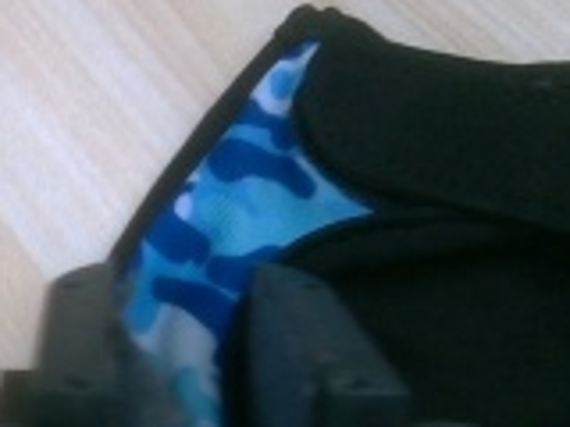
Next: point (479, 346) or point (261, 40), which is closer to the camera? point (479, 346)
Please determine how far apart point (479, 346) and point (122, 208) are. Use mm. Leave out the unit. 56
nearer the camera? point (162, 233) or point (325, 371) point (325, 371)
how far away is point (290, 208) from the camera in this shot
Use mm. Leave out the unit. 113
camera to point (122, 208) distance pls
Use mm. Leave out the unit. 124
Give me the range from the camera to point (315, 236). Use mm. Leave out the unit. 112
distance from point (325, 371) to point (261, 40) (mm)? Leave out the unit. 82
